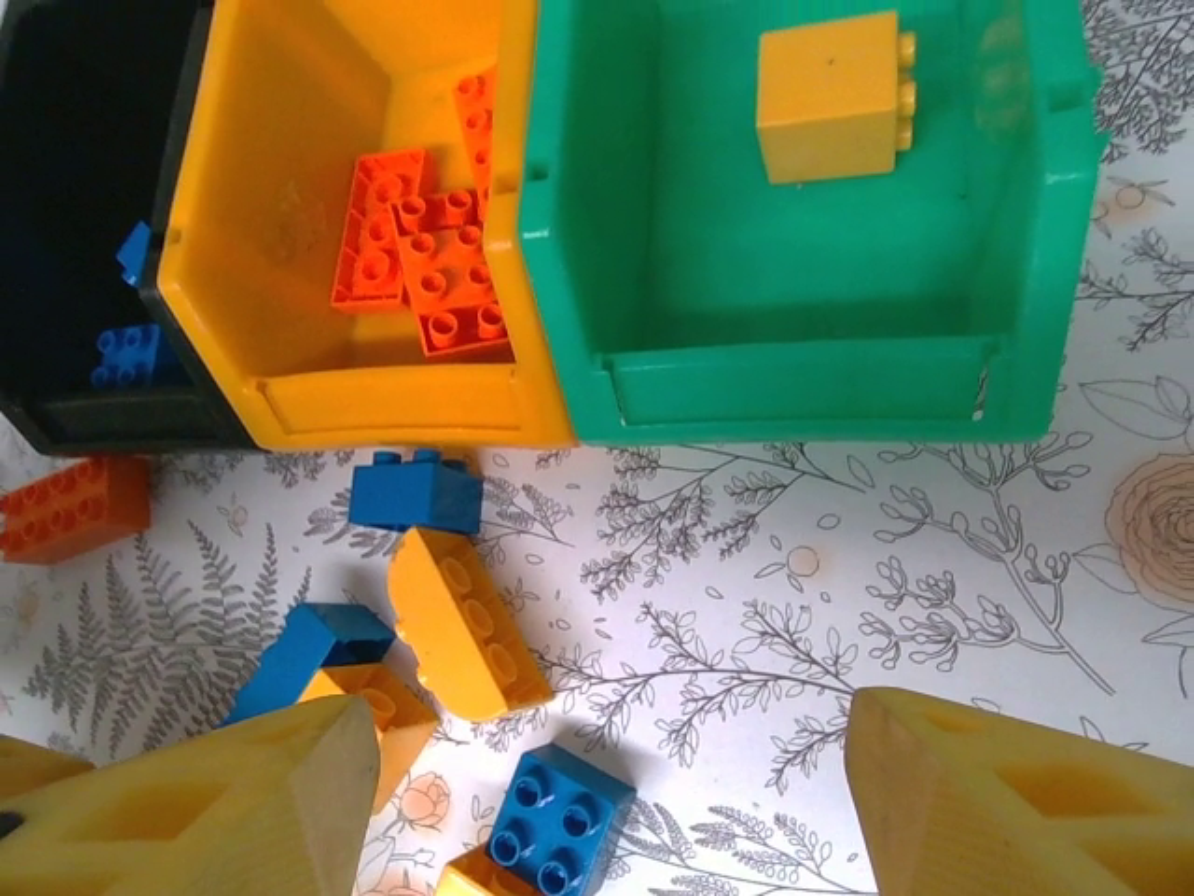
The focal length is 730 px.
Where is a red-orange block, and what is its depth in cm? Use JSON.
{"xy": [88, 504], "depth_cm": 29.5}
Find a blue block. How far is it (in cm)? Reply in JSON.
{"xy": [430, 493], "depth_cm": 22.6}
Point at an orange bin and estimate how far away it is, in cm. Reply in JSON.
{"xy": [312, 84], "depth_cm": 26.6}
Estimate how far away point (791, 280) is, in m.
0.228
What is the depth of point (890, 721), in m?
0.080
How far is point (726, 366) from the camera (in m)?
0.186
